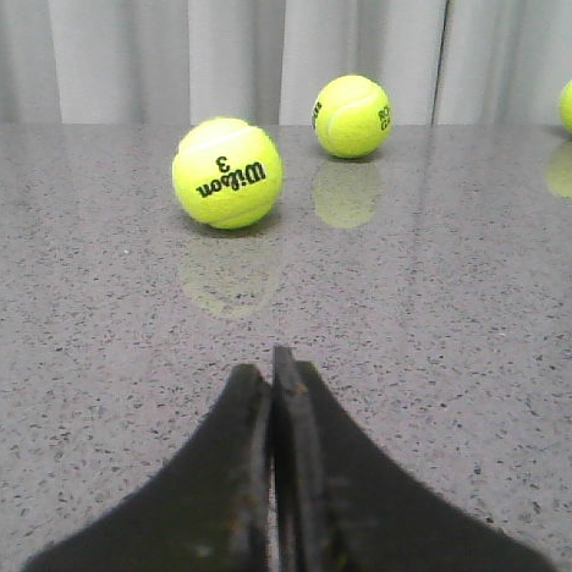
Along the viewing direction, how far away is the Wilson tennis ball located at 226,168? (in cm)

Estimated at 35.9 centimeters.

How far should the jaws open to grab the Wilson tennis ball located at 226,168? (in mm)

I'd estimate 69 millimeters.

